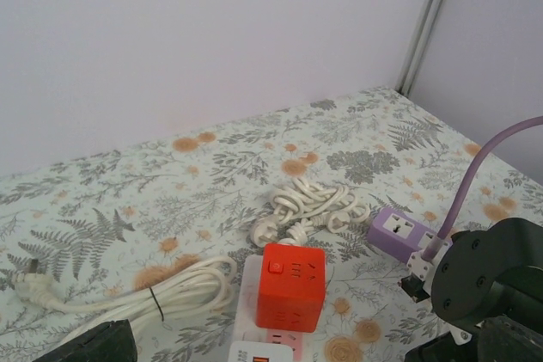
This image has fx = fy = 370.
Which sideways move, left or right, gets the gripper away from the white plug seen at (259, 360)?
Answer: right
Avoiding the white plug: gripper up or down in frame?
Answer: up
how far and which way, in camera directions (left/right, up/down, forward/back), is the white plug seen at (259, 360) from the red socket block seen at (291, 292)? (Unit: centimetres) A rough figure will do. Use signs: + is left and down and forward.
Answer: [2, 4, -4]
